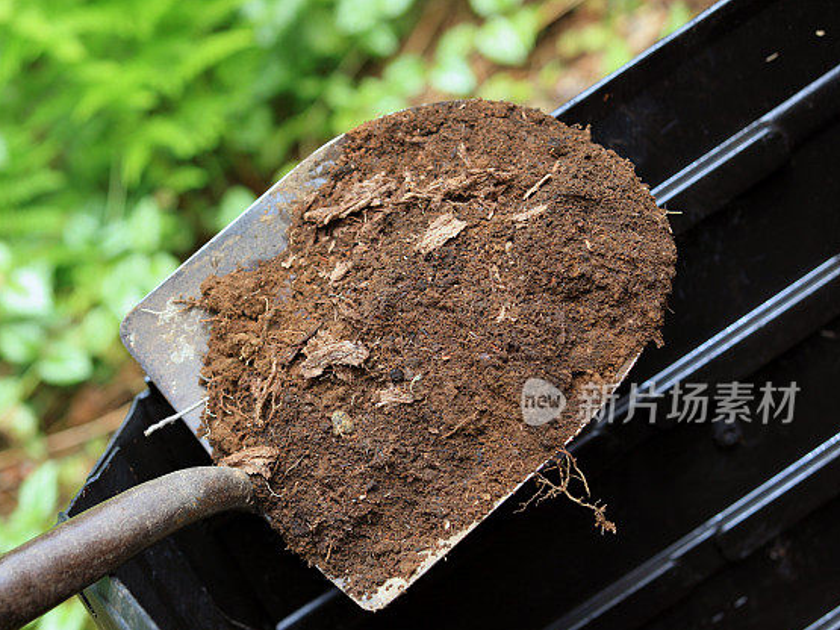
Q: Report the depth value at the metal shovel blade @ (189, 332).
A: 0.742 m.
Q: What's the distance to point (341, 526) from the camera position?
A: 0.686 m.
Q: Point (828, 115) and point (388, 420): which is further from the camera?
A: Point (828, 115).
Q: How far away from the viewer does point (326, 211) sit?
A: 0.729 m.
